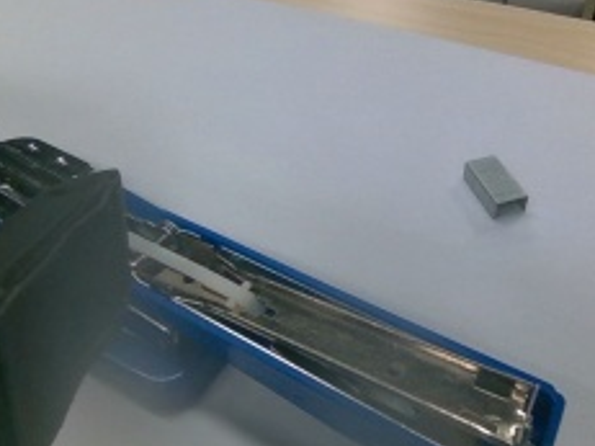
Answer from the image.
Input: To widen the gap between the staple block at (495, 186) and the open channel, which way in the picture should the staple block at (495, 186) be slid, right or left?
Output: Right.
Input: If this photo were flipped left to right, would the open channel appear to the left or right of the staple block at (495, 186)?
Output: Right.
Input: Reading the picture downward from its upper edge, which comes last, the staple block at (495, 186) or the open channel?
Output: The open channel.
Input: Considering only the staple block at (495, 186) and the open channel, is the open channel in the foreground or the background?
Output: The foreground.
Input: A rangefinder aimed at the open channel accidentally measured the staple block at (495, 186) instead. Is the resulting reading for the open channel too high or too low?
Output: Too high.
